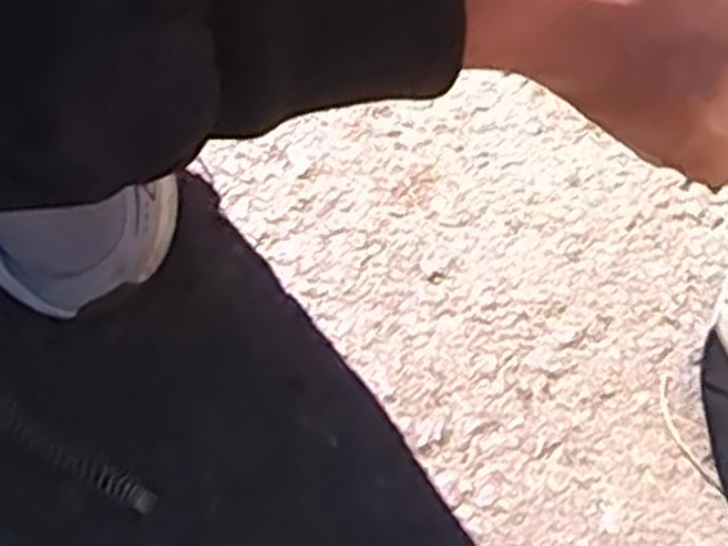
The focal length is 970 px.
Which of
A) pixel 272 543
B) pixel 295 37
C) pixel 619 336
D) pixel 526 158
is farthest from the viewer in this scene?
pixel 526 158

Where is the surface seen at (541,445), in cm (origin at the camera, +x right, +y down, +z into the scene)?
(8.7, 8.5, 47.3)

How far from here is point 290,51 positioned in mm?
249

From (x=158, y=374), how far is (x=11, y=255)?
95mm

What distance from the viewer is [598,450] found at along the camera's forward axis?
0.472m

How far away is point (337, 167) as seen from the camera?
554 millimetres

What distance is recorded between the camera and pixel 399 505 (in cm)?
46.1

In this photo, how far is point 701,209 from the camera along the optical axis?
0.534m

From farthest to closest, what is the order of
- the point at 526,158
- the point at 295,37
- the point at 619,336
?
the point at 526,158 > the point at 619,336 > the point at 295,37

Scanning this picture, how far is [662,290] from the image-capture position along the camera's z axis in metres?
0.511

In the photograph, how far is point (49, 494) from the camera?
0.464 meters

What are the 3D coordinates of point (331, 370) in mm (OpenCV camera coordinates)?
(-17, 50, 496)

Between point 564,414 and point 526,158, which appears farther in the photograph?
point 526,158

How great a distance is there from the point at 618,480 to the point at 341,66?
28.8cm

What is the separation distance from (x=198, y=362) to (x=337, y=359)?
0.072 metres

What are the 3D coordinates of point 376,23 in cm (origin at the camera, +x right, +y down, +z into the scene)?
(0.3, -6.4, 24.9)

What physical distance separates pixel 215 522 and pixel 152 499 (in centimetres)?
3.3

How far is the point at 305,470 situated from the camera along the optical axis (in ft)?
1.540

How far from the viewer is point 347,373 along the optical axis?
49.5 centimetres

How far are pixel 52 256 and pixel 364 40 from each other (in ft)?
0.940

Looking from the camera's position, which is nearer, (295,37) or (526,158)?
(295,37)

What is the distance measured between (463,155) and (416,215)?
4.9 cm

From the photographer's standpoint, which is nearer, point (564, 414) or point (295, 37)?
point (295, 37)
